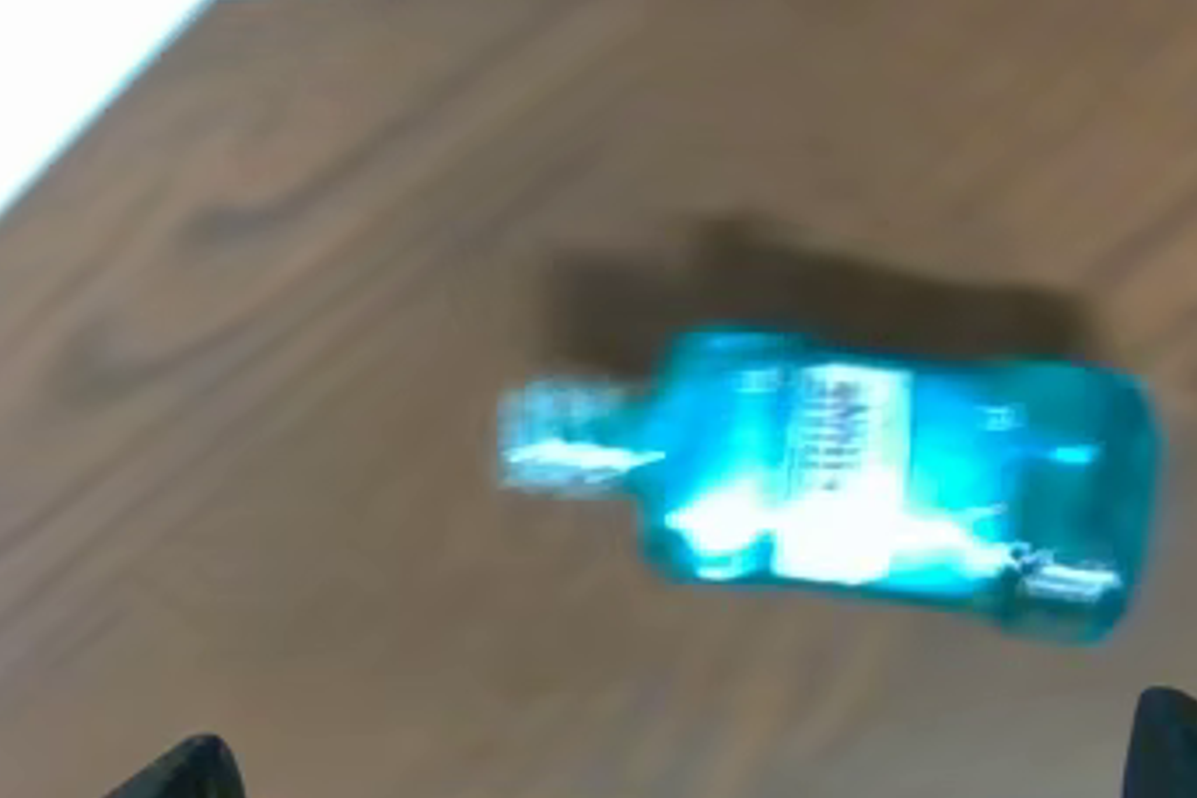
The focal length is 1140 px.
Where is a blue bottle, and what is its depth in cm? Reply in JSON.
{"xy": [831, 470], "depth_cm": 30.8}
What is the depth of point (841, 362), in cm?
31.6
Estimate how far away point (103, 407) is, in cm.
42.3
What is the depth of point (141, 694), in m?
0.407
